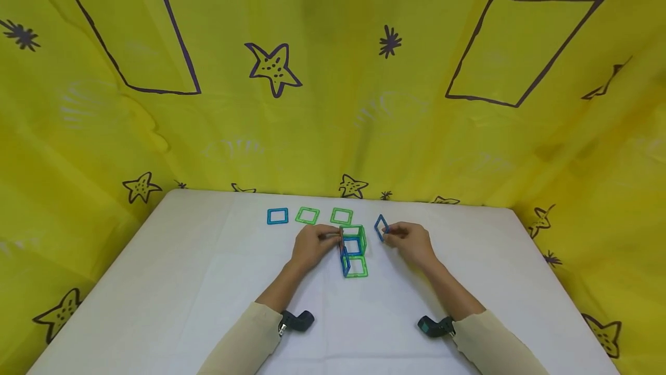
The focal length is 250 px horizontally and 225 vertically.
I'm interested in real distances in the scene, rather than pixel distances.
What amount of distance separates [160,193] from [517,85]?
2.978 feet

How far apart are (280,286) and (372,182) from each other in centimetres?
36.2

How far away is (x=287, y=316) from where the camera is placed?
1.451ft

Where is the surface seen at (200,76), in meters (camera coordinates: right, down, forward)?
(-0.234, -0.227, 0.448)

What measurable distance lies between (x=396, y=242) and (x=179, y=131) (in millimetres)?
551

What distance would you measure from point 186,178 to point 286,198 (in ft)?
0.946

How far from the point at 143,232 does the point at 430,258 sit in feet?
2.196

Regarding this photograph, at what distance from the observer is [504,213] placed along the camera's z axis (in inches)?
26.18

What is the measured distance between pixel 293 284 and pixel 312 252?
0.079m

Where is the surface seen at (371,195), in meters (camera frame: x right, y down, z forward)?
(0.122, 0.023, 0.701)

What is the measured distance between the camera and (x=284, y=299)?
1.528 feet

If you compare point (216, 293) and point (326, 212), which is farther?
point (326, 212)

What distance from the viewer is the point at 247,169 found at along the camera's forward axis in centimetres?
64.8

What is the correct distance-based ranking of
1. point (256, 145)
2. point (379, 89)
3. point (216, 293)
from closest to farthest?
point (379, 89)
point (216, 293)
point (256, 145)

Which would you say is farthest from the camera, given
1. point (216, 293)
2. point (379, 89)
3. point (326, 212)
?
point (326, 212)

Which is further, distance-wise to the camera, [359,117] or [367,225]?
[367,225]

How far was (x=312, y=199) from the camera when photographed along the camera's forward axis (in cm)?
71.3

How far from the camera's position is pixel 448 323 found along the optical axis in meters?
0.431

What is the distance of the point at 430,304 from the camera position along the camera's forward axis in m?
0.501

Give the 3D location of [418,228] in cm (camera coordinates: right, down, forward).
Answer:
(19.2, 9.6, 52.7)

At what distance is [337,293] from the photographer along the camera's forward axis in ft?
1.674

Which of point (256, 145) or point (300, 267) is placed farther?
point (256, 145)

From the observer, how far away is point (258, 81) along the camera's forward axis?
46.7 cm
